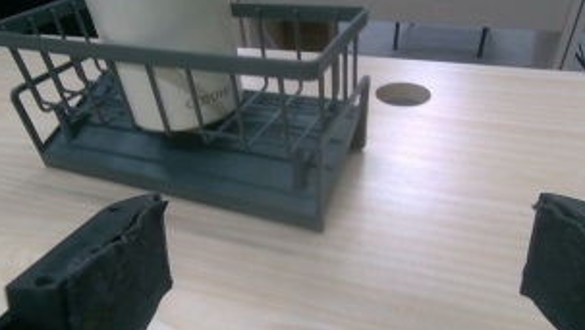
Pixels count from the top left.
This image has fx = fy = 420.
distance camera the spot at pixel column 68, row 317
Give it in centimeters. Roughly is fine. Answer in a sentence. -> Looking through the camera, the spot at pixel column 68, row 317 is about 6 centimeters away.
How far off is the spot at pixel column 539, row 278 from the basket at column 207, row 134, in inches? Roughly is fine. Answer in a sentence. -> The distance of the basket at column 207, row 134 from the spot at pixel column 539, row 278 is about 8 inches.
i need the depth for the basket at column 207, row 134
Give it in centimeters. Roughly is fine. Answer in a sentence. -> The estimated depth of the basket at column 207, row 134 from the camera is 27 centimeters.
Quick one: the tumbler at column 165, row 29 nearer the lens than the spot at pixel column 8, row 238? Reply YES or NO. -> YES
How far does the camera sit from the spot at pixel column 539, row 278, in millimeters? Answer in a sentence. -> Along the camera's viewing axis, the spot at pixel column 539, row 278 is 86 millimeters out.
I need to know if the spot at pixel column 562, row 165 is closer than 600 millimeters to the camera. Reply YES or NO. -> YES
